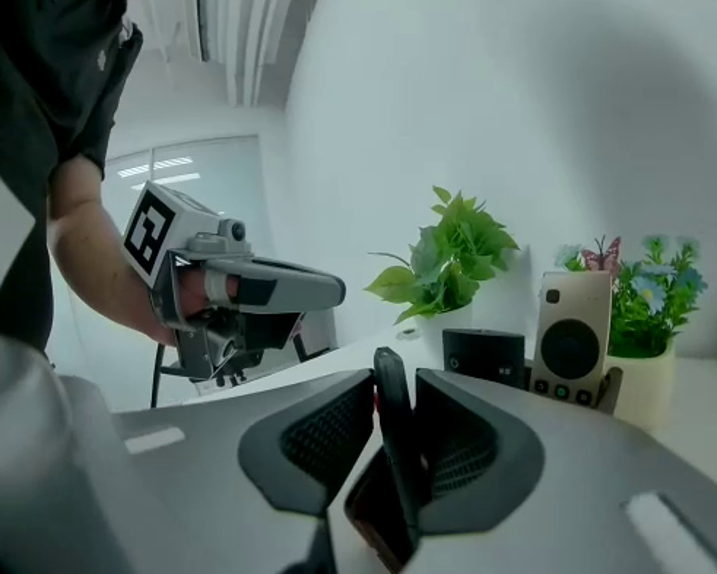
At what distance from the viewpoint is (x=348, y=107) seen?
736mm

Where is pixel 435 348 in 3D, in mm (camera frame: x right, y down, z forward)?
(126, 105, 348)

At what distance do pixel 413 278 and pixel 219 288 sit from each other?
0.26 m

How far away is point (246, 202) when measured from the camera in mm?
1929

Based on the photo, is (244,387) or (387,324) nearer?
(244,387)

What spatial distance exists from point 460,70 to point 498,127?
0.535ft

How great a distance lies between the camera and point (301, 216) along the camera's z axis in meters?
1.81

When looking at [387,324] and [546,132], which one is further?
[387,324]

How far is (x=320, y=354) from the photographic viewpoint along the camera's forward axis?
6.881ft

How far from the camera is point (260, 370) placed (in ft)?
6.41

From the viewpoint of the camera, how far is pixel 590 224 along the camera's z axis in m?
0.20

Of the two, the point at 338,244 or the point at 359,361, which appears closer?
the point at 359,361

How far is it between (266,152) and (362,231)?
1778 mm

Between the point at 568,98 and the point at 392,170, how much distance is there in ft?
1.59

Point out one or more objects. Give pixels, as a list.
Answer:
- thin dark remote control (397,465)

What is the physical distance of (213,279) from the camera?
0.527 ft

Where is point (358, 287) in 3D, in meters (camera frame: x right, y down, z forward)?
(-0.001, 0.000, 1.061)

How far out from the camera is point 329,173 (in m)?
1.06
